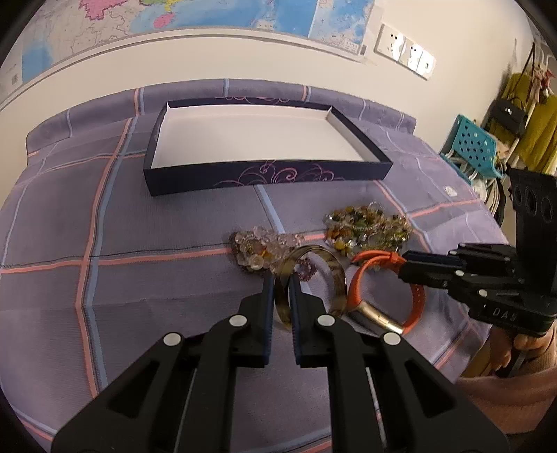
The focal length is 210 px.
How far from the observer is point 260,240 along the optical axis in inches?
5.94

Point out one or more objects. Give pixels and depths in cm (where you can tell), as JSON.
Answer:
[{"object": "turquoise basket", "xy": [473, 146]}, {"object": "open dark blue box", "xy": [265, 174], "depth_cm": 20.8}, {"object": "purple checked cloth", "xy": [139, 244], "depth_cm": 14.5}, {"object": "tortoiseshell bangle", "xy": [334, 272]}]

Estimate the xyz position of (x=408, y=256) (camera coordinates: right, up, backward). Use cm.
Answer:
(10.3, -2.5, -14.9)

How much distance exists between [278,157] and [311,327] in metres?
0.217

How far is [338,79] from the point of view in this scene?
1.309ft

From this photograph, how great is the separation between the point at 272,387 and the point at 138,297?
0.107 metres

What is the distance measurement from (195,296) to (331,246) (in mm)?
118

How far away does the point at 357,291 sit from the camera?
0.449 ft

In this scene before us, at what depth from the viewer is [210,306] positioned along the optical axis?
0.130 metres

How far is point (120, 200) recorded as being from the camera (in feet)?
0.540

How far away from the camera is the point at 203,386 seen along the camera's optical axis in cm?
4.4

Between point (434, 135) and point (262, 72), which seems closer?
point (262, 72)

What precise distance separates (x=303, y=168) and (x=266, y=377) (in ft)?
0.625

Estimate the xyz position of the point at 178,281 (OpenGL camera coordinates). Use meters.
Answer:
(-0.071, -0.040, -0.135)

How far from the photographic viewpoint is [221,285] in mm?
142

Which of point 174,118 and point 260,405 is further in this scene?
point 174,118

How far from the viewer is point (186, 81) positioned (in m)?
0.304

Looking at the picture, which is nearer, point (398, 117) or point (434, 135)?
point (398, 117)
